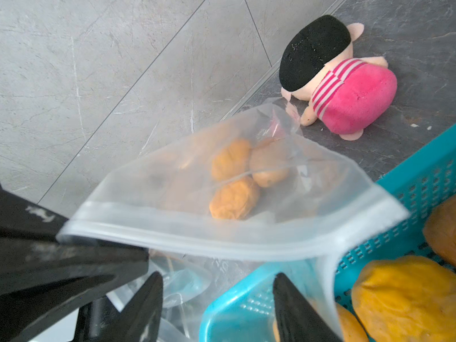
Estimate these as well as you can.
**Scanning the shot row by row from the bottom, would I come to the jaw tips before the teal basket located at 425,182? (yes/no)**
yes

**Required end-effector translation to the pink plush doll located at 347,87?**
right: 165 mm, up: 68 mm, forward: 211 mm

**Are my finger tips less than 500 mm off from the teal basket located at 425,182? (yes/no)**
yes

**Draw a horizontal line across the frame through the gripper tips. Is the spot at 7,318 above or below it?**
below

